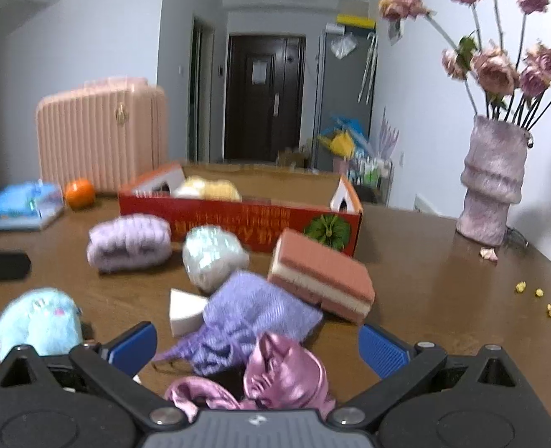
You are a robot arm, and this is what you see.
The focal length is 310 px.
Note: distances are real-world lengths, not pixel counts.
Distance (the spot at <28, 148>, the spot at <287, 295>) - 405 centimetres
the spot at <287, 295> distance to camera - 26 centimetres
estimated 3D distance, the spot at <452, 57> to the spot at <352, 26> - 276 centimetres
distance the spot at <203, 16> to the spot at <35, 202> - 387 centimetres
